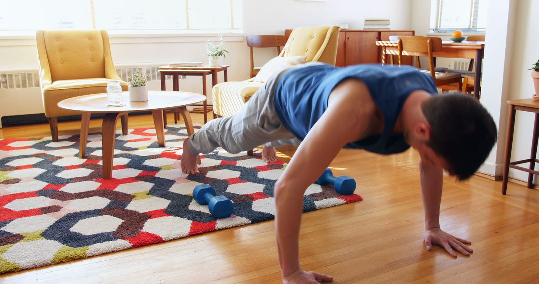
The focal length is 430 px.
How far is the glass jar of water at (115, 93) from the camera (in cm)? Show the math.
Opposite edges: (113, 80), (116, 106)
True size ~ 15.2 cm
Apparent size = sqrt((116 - 113)**2 + (106 - 80)**2) = 26 px
Depth = focal length * true size / apparent size = 430 * 15.2 / 26 = 251.4 cm
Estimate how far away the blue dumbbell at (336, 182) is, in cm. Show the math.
Opposite edges: (320, 176), (355, 190)
True size ~ 18.4 cm
Apparent size = sqrt((355 - 320)**2 + (190 - 176)**2) = 38 px
Depth = focal length * true size / apparent size = 430 * 18.4 / 38 = 208.2 cm
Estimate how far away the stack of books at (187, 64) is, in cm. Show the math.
Opposite edges: (168, 64), (202, 64)
True size ~ 31.0 cm
Apparent size = 202 - 168 = 34 px
Depth = focal length * true size / apparent size = 430 * 31.0 / 34 = 392.1 cm
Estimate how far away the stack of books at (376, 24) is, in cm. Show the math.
Opposite edges: (363, 24), (390, 24)
True size ~ 32.9 cm
Apparent size = 390 - 363 = 27 px
Depth = focal length * true size / apparent size = 430 * 32.9 / 27 = 524.0 cm
